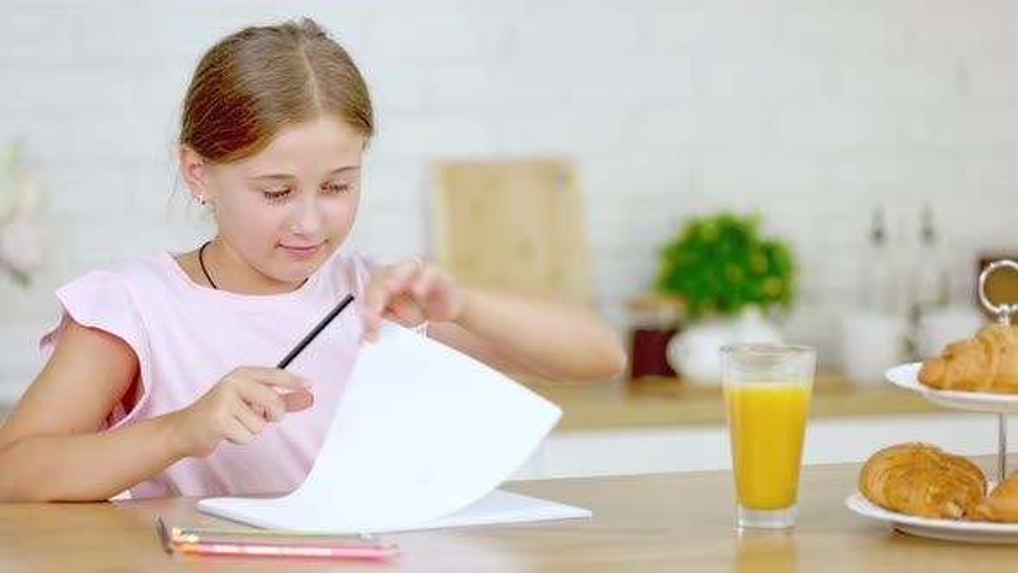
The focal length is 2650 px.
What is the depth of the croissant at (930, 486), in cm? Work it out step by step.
Endpoints: (860, 467), (987, 492)
Physical size ≈ 10.1 cm
Size in pixels = √((987 − 860)² + (492 − 467)²) = 129 px
Depth = focal length × physical size / size in pixels = 2650 × 10.1 / 129 = 207.5 cm
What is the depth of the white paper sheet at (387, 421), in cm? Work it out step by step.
Endpoints: (199, 502), (585, 514)
Physical size ≈ 30.8 cm
Size in pixels = √((585 − 199)² + (514 − 502)²) = 386 px
Depth = focal length × physical size / size in pixels = 2650 × 30.8 / 386 = 211.5 cm
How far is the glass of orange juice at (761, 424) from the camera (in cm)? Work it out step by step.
Endpoints: (767, 343), (767, 527)
Physical size ≈ 14.5 cm
Size in pixels = 527 − 343 = 184 px
Depth = focal length × physical size / size in pixels = 2650 × 14.5 / 184 = 208.8 cm
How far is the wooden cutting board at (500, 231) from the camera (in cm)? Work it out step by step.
Endpoints: (430, 231), (584, 231)
Physical size ≈ 23.8 cm
Size in pixels = 584 − 430 = 154 px
Depth = focal length × physical size / size in pixels = 2650 × 23.8 / 154 = 409.5 cm
